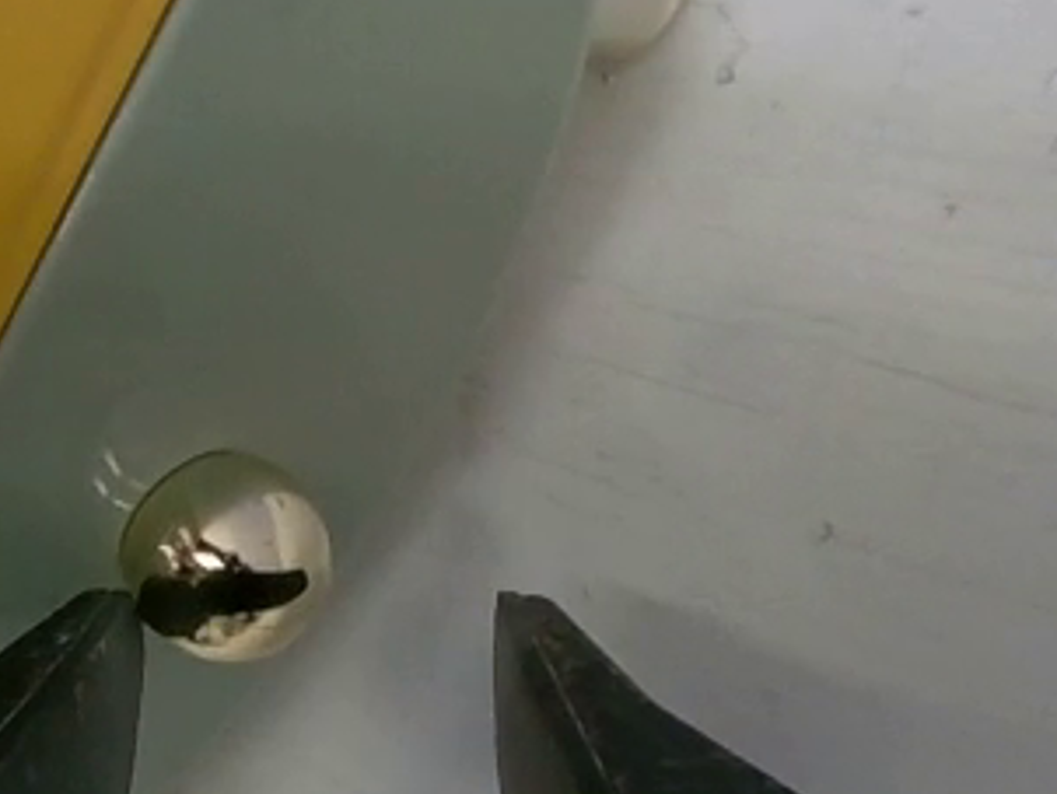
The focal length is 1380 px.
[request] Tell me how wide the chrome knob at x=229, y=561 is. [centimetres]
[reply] 2.4 centimetres
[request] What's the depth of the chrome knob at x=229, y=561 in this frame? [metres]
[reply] 0.151 metres
